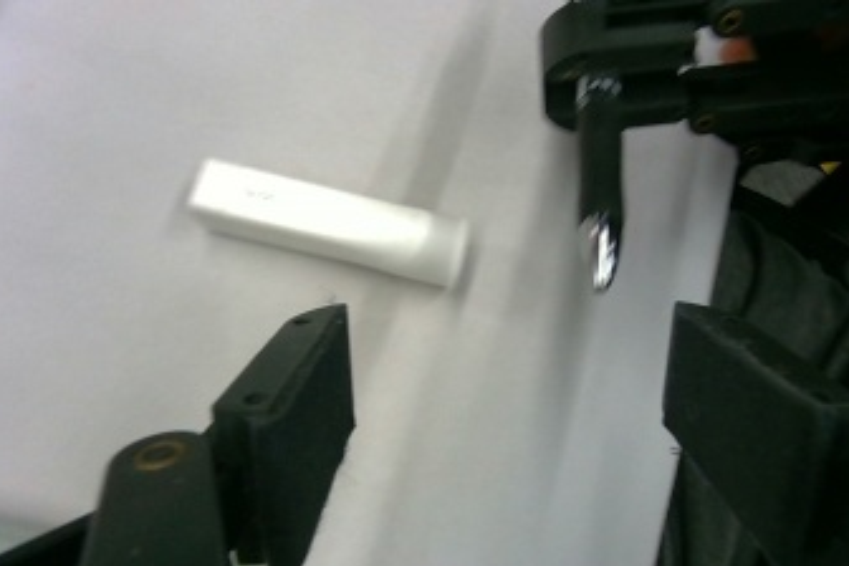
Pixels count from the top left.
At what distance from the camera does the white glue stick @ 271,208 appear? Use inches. 6.9 in
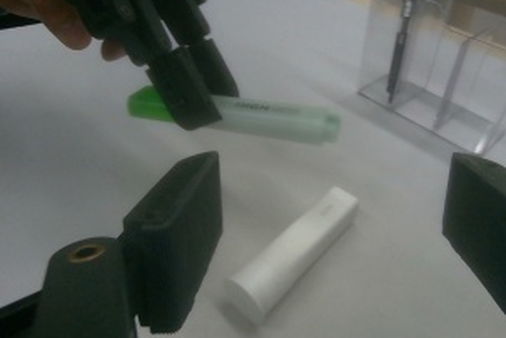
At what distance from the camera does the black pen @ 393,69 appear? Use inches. 11.9 in
